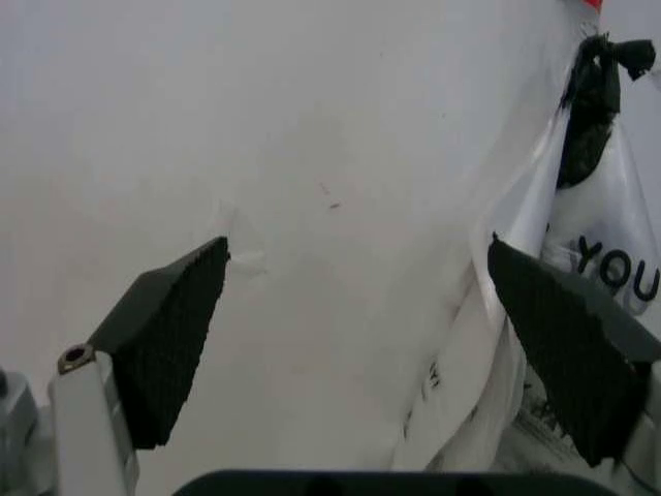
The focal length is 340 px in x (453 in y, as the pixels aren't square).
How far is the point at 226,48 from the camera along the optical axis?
0.358 m

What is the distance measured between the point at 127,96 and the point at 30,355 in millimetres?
261

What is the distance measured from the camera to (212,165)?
37.9cm

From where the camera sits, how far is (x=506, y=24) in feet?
1.270

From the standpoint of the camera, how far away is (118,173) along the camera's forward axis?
14.51 inches

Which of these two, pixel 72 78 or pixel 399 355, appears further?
pixel 399 355

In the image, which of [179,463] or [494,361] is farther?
[179,463]

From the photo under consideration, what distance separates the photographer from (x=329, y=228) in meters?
0.409

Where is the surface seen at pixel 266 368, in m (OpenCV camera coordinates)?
(-0.080, 0.115, 0.432)

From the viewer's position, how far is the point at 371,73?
38.1 centimetres

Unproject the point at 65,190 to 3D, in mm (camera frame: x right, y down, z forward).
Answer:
(-291, -49, 365)

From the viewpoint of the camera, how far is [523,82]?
15.81 inches

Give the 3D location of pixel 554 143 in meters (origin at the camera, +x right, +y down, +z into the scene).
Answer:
(0.232, -0.083, 0.345)

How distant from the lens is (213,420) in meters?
0.436

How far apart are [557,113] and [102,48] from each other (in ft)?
1.588

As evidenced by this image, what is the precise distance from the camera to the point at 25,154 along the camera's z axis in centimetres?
35.4

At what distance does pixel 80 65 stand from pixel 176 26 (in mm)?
104

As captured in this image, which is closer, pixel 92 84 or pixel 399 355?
pixel 92 84

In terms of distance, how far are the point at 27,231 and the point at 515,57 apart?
0.579 metres

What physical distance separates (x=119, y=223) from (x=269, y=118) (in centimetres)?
19.3

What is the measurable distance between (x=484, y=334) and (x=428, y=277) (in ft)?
0.324
